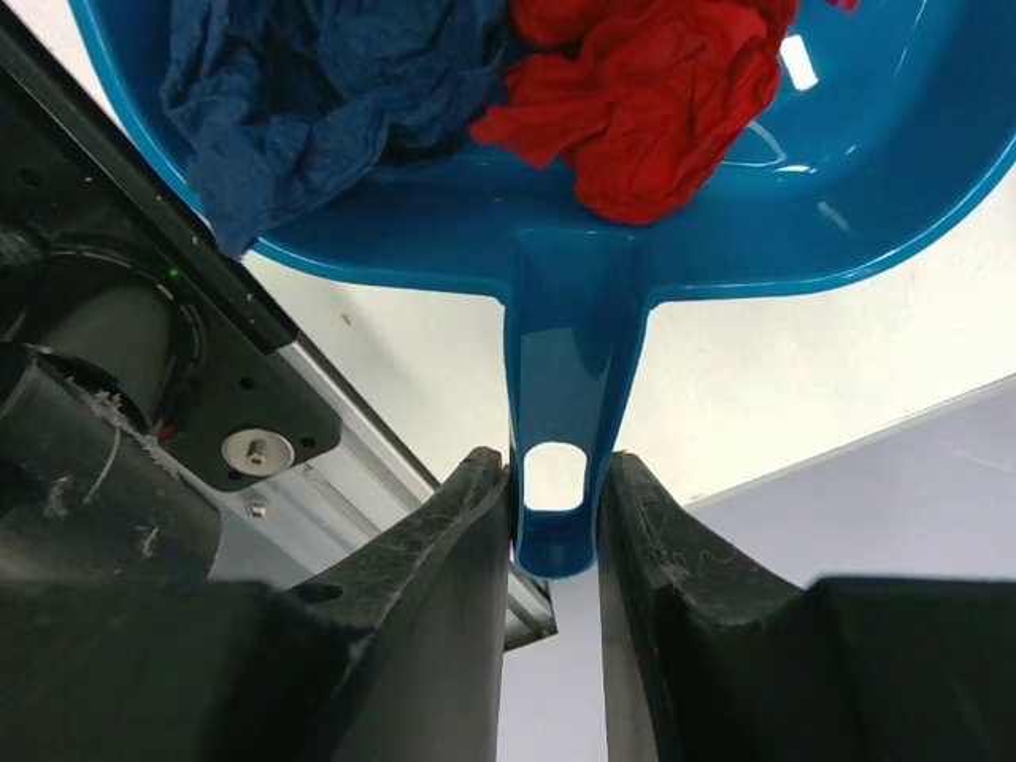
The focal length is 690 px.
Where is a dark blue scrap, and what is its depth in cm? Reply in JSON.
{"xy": [316, 88], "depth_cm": 8.7}
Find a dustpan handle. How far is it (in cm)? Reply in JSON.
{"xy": [578, 305], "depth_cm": 10.5}
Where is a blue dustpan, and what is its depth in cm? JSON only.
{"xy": [886, 138], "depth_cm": 10.4}
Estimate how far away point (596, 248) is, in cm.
10.1
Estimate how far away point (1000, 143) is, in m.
0.088
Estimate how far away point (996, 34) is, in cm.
8.9
